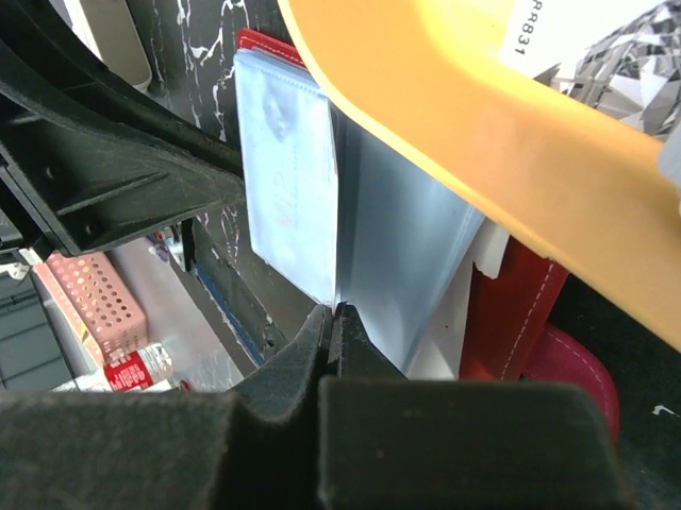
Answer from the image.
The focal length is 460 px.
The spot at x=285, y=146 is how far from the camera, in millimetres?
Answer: 172 millimetres
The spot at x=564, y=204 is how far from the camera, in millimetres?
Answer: 72 millimetres
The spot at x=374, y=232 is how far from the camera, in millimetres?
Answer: 154 millimetres
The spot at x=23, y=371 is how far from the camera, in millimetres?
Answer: 2178 millimetres
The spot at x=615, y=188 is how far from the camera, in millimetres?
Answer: 77 millimetres
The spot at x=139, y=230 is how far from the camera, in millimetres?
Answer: 218 millimetres
